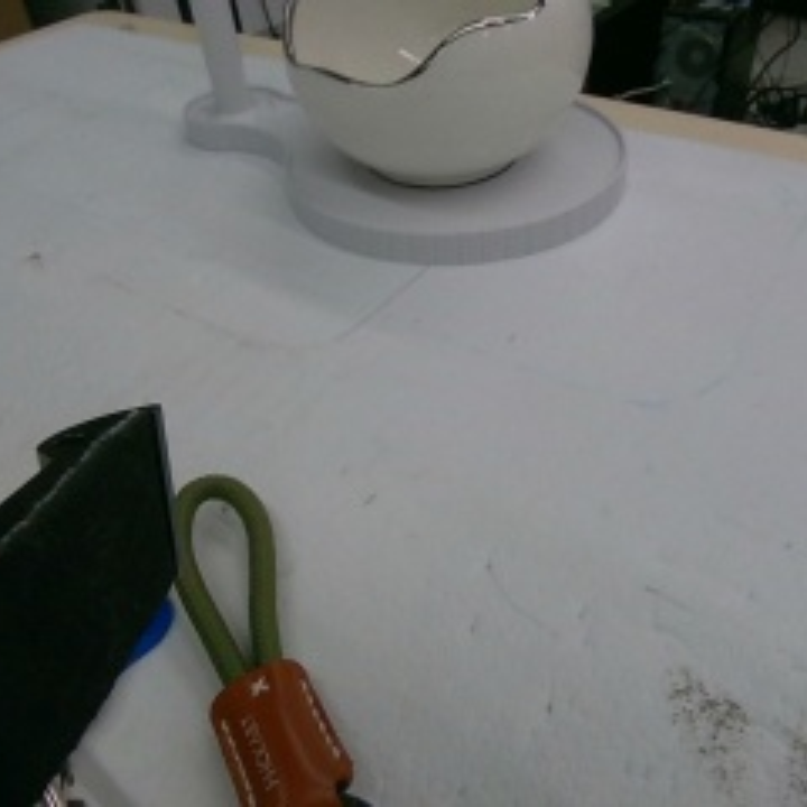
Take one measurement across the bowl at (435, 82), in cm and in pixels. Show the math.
True size ≈ 11.7 cm
Edges: (297, 92), (576, 92)
Apparent size = 576 − 297 = 279 px
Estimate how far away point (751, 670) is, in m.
0.177
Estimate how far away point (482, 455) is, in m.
0.232
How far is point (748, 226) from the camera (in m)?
0.320
